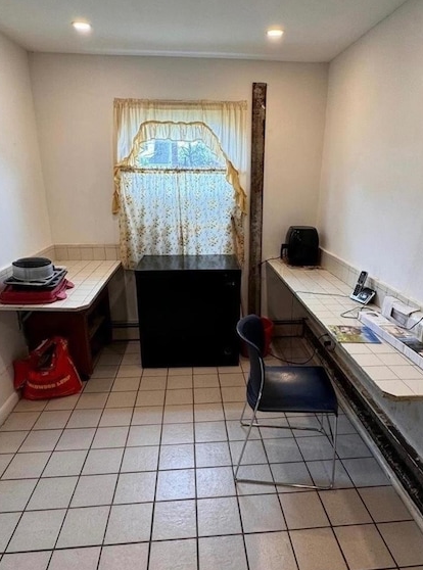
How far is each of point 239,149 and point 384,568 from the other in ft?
9.13

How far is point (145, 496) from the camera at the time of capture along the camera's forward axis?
1665mm

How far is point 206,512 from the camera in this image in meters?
1.59

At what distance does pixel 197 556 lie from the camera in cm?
140

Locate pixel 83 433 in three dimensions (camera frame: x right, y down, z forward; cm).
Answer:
(-78, 90, 210)

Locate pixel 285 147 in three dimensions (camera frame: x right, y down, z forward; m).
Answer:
(0.65, -1.19, 2.95)

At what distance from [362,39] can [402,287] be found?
1678 millimetres

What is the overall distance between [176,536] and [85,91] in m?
3.04

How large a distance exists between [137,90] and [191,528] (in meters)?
2.97

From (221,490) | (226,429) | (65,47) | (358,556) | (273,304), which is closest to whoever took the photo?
(358,556)

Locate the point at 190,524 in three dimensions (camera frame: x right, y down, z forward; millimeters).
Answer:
(-92, 1064, 1534)

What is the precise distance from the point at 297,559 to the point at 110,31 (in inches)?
120

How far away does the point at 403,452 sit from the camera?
1.74m

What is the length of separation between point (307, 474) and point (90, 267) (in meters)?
2.22

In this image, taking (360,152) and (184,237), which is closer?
(360,152)

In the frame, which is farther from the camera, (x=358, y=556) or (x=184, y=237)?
(x=184, y=237)

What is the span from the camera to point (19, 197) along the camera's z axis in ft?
8.18

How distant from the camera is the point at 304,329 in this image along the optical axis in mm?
3282

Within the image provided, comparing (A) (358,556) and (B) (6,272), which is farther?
(B) (6,272)

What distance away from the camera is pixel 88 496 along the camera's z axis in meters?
1.67

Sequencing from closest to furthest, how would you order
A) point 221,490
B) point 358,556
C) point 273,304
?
point 358,556
point 221,490
point 273,304

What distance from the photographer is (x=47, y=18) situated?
2045 millimetres

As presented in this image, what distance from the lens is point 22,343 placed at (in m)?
2.57
